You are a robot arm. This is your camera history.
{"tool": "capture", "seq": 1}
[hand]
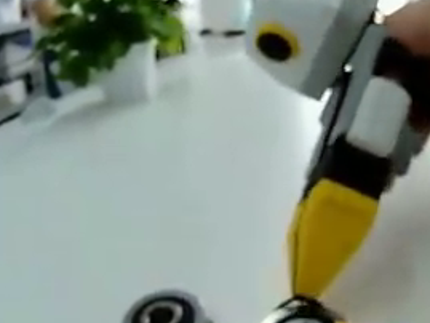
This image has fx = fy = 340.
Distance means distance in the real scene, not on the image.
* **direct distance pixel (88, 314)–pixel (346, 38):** 8.4 inches
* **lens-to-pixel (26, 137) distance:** 27.1 inches
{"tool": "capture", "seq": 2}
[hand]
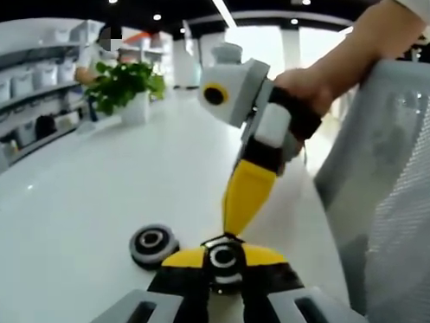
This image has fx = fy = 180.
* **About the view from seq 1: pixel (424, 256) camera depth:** 6.4 inches
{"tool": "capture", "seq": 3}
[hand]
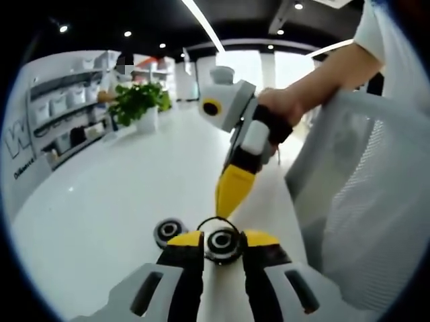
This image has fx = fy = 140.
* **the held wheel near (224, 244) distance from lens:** 5.0 inches
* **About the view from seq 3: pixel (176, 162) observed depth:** 13.5 inches
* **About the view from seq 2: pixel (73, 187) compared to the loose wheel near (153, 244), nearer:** the loose wheel near (153, 244)
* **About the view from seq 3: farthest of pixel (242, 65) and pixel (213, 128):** pixel (242, 65)
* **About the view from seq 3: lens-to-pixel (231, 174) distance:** 5.1 inches
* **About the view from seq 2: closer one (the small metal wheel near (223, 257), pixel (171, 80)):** the small metal wheel near (223, 257)
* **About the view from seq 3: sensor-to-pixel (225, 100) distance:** 6.6 inches
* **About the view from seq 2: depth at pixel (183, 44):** 172.9 inches
